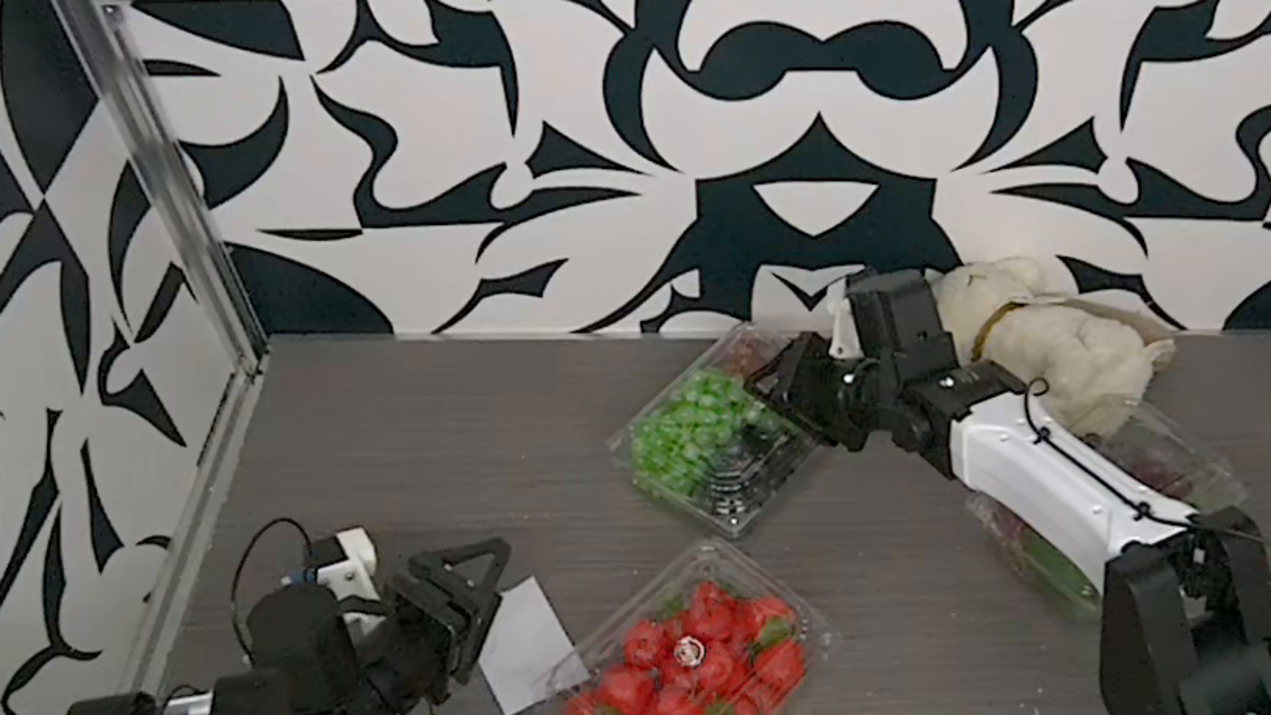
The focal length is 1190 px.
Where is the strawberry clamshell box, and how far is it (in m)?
(714, 664), 0.907 m
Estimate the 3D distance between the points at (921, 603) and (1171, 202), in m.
0.472
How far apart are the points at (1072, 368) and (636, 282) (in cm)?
45.1
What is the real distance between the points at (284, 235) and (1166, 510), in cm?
88.8
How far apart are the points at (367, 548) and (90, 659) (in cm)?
31.3
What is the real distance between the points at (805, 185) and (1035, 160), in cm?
21.5
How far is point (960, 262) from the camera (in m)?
1.202
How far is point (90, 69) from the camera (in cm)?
99.4
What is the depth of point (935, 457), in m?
0.823
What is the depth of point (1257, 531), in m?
0.668
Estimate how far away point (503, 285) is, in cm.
121.7
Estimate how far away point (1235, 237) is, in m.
1.181
